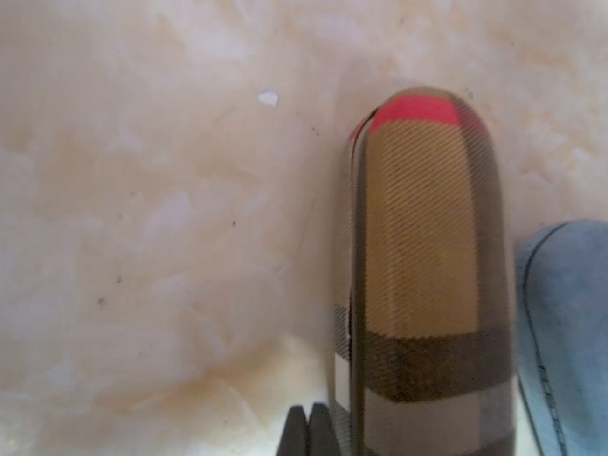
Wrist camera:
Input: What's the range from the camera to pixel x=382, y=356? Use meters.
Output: ~0.090 m
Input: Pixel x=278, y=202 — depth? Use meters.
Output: ~0.114 m
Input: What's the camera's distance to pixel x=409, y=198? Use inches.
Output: ~3.6 in
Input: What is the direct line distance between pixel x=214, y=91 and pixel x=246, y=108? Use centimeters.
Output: ~1.1 cm
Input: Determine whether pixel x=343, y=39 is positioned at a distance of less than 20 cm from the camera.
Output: yes
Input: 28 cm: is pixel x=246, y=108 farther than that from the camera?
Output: no
